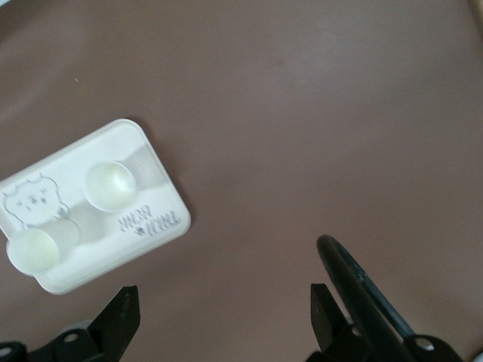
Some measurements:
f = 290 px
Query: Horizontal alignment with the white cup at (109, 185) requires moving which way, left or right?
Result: left
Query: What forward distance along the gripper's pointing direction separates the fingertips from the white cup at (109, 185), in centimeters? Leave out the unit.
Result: 32.3
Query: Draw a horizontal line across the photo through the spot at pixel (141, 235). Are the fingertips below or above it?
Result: below
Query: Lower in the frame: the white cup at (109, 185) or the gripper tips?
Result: the gripper tips
